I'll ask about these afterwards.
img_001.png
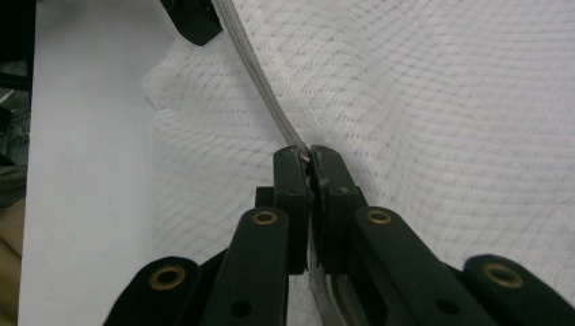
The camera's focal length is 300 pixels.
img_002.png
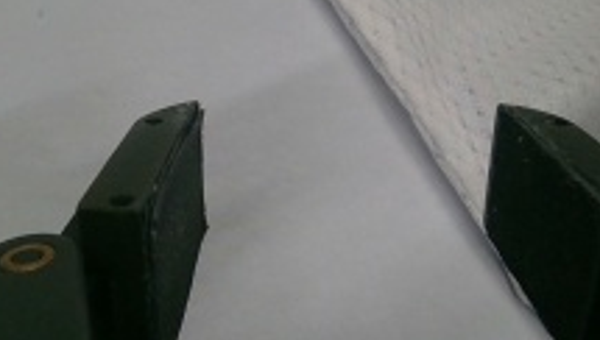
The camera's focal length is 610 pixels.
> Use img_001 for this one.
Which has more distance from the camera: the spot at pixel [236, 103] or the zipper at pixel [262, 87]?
the spot at pixel [236, 103]
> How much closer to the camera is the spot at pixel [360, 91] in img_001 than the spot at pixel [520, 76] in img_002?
0.065 meters
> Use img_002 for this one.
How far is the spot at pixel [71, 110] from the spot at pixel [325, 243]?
0.069 meters
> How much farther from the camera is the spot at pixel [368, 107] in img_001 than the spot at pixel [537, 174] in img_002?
0.024 meters
